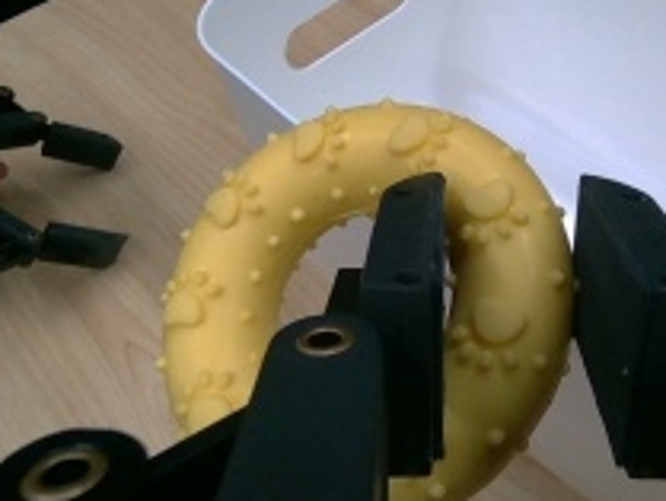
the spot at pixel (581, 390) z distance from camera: 0.209 metres.
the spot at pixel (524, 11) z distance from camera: 0.362 metres.
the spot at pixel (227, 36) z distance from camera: 0.300 metres.
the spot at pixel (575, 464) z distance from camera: 0.260 metres.
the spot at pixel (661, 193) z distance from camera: 0.354 metres.
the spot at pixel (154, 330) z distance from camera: 0.381 metres.
